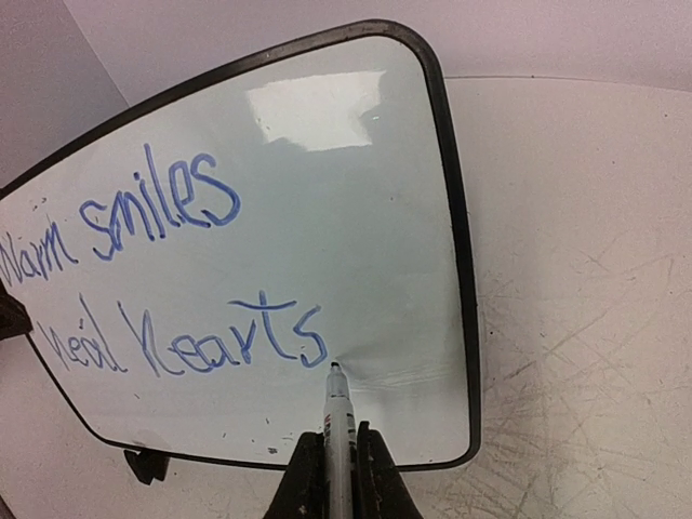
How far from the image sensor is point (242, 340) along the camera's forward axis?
16.3 cm

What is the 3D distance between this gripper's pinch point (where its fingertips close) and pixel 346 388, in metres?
0.037

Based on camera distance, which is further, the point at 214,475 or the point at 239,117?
the point at 214,475

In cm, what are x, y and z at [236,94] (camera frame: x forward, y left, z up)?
(11.8, 3.5, 5.9)

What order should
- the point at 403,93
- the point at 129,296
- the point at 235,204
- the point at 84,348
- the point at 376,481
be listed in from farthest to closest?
the point at 84,348 → the point at 129,296 → the point at 235,204 → the point at 403,93 → the point at 376,481

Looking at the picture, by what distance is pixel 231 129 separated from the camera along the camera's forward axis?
124mm

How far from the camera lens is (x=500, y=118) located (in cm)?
38.0

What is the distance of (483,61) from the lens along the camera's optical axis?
46.1 cm

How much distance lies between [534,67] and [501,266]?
36.9 centimetres

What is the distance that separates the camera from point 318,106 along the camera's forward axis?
0.376 feet

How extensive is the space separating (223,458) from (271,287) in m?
0.142

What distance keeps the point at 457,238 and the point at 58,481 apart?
0.416m

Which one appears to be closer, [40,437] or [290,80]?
[290,80]

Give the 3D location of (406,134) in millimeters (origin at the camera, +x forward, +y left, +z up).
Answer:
(113, -22, 41)

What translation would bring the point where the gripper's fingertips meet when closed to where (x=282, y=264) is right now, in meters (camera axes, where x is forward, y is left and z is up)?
(0.048, 0.024, 0.051)

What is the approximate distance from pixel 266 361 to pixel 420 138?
0.116 meters

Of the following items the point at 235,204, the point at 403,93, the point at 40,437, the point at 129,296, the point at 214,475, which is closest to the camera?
the point at 403,93

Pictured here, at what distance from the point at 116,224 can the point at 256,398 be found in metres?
0.110

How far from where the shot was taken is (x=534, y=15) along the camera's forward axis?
14.80 inches

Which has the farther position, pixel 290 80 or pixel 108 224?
pixel 108 224

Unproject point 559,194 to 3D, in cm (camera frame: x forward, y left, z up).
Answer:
(29.3, -20.0, 6.2)

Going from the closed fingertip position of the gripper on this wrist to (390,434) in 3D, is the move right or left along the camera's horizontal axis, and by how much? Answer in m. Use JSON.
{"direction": "right", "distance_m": 0.024}

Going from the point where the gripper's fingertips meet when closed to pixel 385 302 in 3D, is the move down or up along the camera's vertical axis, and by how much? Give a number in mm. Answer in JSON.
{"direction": "up", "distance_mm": 36}

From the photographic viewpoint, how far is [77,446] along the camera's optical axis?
0.908 ft

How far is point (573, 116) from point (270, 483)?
469mm

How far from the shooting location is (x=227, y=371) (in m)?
0.174

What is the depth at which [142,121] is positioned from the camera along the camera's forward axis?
0.128 metres
